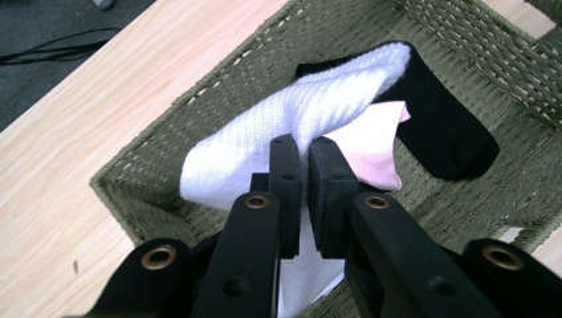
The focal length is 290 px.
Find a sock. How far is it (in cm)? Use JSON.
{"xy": [447, 139], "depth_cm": 31.5}
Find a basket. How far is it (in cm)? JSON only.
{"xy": [496, 66], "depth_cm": 31.1}
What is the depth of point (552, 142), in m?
0.297
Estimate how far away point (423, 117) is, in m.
0.323
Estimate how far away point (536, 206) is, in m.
0.220
